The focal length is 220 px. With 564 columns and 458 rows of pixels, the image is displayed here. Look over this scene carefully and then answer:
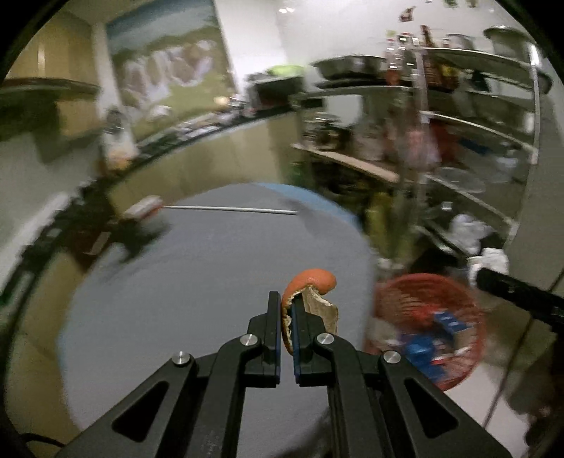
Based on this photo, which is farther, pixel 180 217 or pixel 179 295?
pixel 180 217

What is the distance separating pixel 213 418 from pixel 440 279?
46.1 cm

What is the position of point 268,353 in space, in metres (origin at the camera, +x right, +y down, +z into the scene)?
(-0.005, 0.044, 0.077)

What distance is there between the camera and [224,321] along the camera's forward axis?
333 mm

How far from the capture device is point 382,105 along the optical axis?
93.6cm

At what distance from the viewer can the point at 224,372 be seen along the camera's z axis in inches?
2.46

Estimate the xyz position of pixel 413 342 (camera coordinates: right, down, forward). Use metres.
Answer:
(0.241, 0.184, 0.310)

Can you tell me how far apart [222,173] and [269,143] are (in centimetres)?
43.8

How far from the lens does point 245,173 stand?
1.65 m

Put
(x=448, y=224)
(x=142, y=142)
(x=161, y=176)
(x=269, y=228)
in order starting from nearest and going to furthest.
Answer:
1. (x=269, y=228)
2. (x=448, y=224)
3. (x=161, y=176)
4. (x=142, y=142)

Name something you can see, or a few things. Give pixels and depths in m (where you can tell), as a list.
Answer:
- round grey table (176, 282): 0.433 m
- red mesh basket (428, 331)
- kitchen counter (194, 141): 1.379 m
- white rod (229, 208): 0.643 m
- curled orange peel (310, 282): 0.117 m

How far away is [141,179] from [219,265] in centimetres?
142.0

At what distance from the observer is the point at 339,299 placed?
319 mm

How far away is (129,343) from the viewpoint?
314 millimetres

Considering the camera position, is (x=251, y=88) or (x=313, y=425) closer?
(x=313, y=425)

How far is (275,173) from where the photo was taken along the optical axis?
1744mm

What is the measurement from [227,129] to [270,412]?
1653 mm

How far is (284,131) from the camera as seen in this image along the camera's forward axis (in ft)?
5.16
